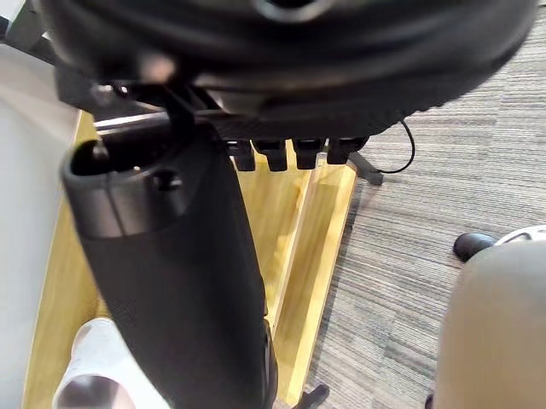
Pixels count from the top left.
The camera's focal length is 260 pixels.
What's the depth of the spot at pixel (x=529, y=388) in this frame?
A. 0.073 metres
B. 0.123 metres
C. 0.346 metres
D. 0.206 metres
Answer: B
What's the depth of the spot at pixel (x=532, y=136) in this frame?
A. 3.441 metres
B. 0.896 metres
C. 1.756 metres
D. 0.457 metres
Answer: D
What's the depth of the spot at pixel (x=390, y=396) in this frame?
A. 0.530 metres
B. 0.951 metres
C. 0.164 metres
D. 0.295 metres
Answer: A
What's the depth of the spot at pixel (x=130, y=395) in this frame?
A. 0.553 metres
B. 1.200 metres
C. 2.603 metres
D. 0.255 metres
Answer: D
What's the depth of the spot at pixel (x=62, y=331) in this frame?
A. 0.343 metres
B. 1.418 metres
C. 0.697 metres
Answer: A
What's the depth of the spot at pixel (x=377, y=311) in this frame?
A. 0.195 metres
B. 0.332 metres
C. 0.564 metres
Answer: C
